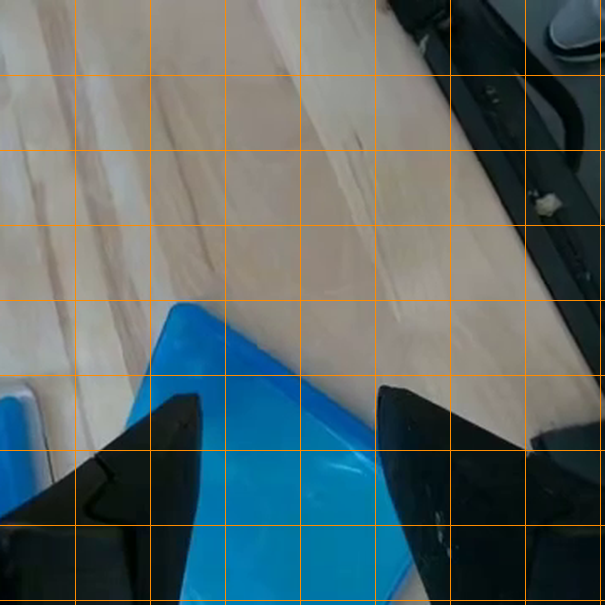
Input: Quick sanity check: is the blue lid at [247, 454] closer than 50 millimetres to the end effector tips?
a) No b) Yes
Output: a
